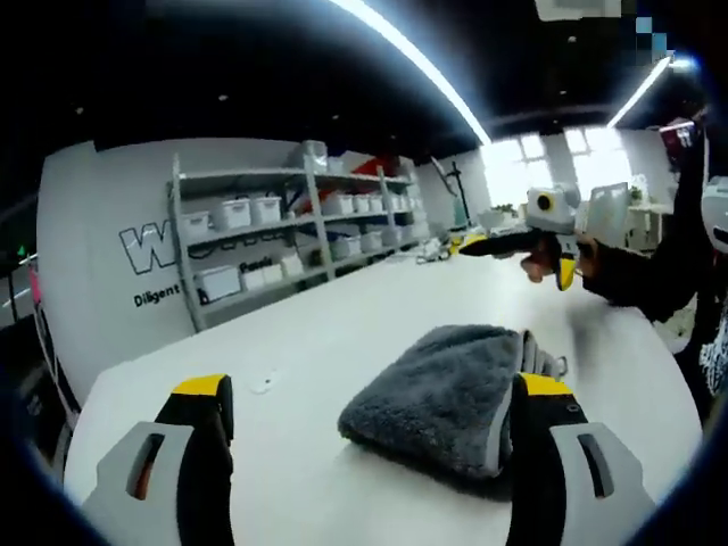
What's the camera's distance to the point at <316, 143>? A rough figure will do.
Approximately 274 centimeters.
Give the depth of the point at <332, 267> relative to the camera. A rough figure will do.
Approximately 277 centimeters.
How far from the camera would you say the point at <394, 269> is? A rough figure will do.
Approximately 126 centimeters.
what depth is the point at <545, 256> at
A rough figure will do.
Approximately 30 centimeters.
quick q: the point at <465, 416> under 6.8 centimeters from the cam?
No.
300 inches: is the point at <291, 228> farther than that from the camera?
No.
